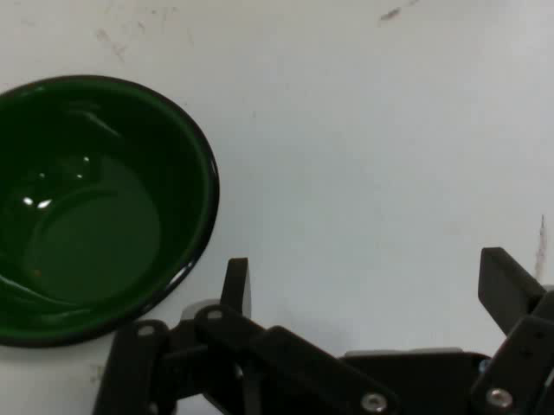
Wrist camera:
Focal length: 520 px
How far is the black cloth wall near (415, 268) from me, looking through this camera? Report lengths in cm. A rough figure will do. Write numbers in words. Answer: Not in this picture
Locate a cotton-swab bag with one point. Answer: No cotton-swab bag in this image
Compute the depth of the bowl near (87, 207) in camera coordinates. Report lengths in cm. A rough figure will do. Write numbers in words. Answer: Twenty-eight centimetres
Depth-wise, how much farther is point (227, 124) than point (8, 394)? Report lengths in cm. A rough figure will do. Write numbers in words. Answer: Seven centimetres
